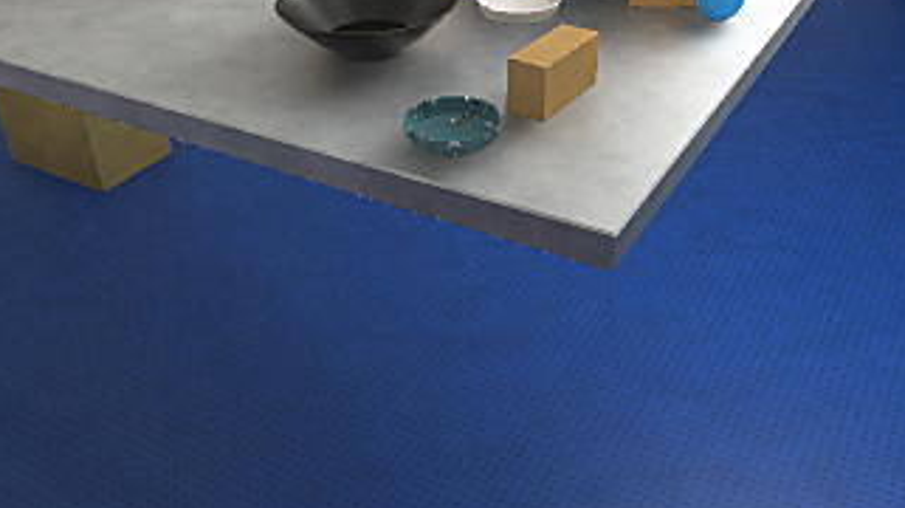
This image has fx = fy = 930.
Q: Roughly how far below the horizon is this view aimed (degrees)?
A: approx. 35 deg
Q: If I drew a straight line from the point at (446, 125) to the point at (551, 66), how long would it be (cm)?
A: approx. 8.7 centimeters
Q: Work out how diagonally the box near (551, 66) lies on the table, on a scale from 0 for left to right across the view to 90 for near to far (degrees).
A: approx. 54 deg
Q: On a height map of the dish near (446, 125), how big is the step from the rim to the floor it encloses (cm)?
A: approx. 1.2 centimeters
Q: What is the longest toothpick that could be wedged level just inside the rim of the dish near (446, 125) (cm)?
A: approx. 6.8 centimeters
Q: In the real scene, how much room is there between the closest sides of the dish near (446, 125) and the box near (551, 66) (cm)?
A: approx. 2.0 centimeters
